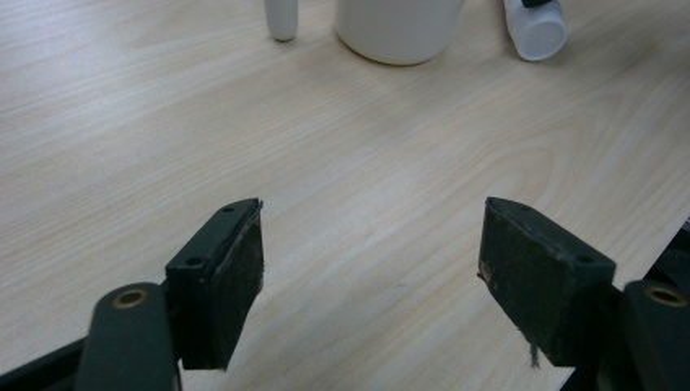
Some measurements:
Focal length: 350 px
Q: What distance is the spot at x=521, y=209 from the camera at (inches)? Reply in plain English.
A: Its depth is about 3.5 in.
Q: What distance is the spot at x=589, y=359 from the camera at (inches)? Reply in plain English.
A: Its depth is about 2.7 in.
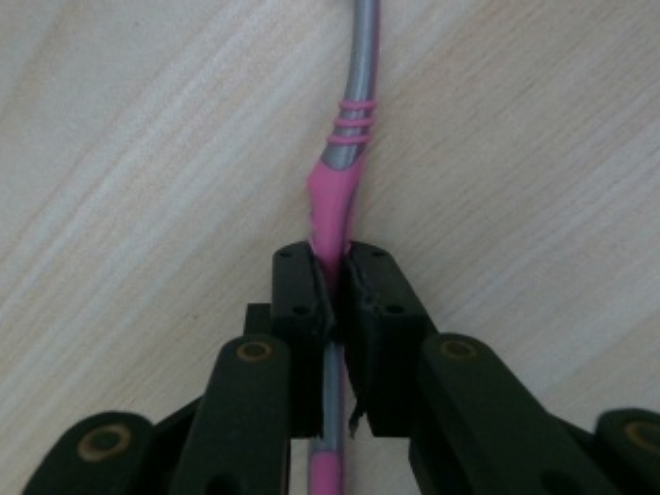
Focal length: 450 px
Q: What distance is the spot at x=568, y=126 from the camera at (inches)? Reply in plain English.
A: Its depth is about 4.0 in.
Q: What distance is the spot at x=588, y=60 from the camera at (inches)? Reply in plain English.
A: Its depth is about 3.9 in.
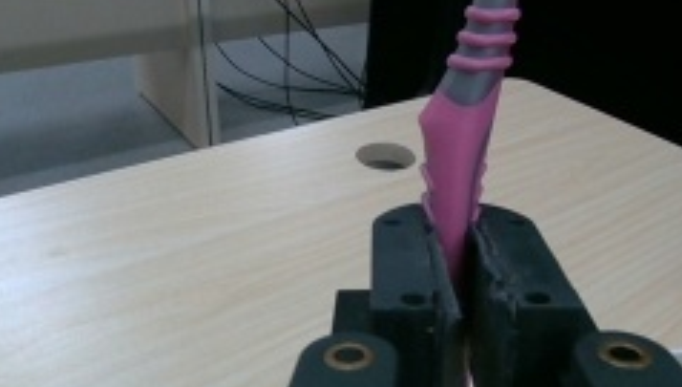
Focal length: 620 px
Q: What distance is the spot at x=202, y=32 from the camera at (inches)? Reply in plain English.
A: Its depth is about 63.3 in.
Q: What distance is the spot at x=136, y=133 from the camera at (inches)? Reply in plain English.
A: Its depth is about 75.5 in.
